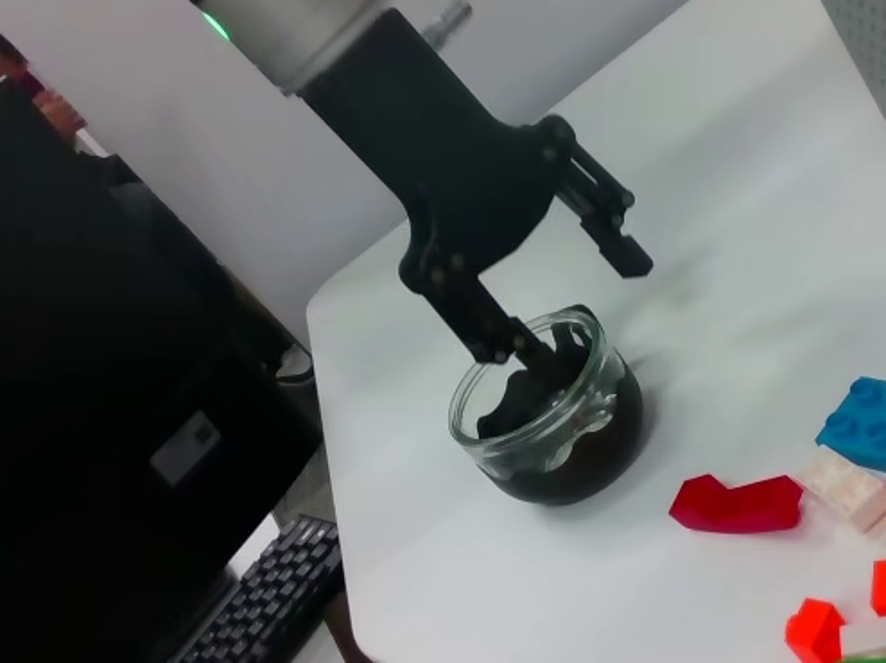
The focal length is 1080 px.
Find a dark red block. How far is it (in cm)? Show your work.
Position in the image: (764, 506)
Opposite edges: (735, 533), (736, 488)
Apparent size = sqrt((736 - 735)**2 + (533 - 488)**2) = 45 px
Physical size ~ 1.6 cm
Distance from the camera = focal length * physical size / apparent size = 1080 * 1.6 / 45 = 38.4 cm
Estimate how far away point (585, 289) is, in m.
0.575
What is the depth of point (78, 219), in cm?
69.2
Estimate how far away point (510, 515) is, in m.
0.473
